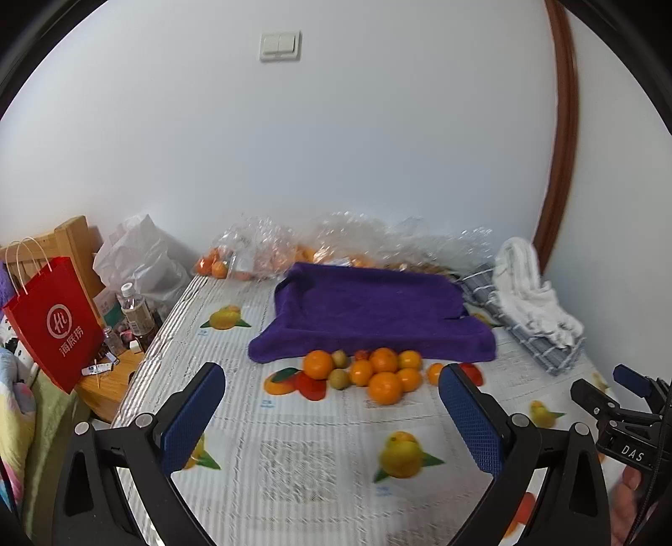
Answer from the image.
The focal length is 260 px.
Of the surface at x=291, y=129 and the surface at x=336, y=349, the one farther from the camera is the surface at x=291, y=129.
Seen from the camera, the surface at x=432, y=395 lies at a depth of 31.5 centimetres.
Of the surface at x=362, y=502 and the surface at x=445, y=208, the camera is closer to the surface at x=362, y=502.
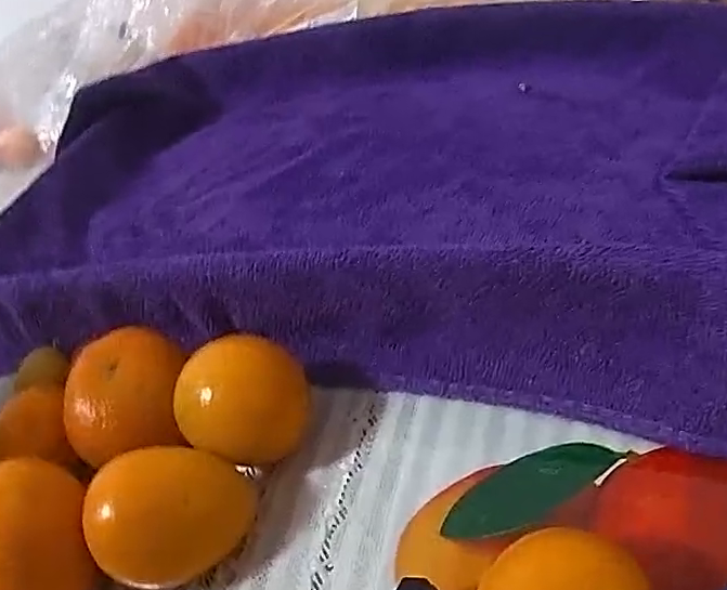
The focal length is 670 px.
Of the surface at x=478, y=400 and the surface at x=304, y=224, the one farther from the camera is the surface at x=304, y=224.
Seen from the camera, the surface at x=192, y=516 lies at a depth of 13.7 centimetres.
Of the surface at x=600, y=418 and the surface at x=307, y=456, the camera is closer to the surface at x=600, y=418.
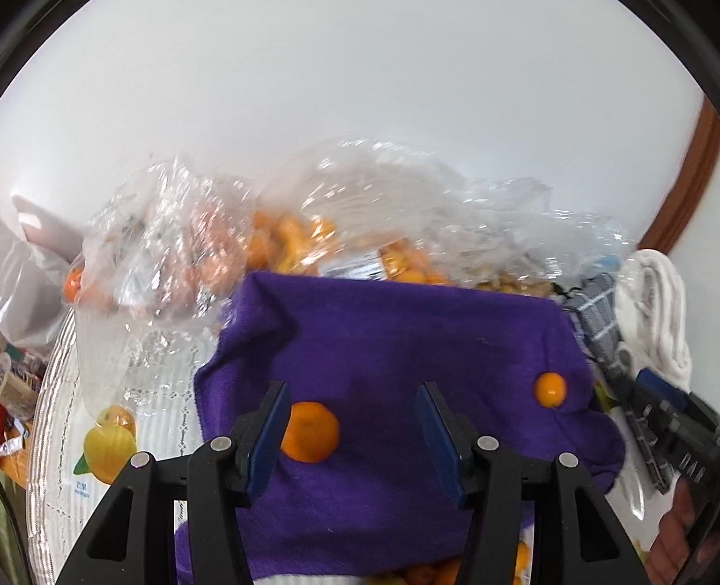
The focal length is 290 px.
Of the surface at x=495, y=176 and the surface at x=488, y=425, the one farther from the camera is the surface at x=495, y=176.
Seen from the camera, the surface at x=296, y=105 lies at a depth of 22.7 centimetres.
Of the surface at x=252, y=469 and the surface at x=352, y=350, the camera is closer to the surface at x=252, y=469.
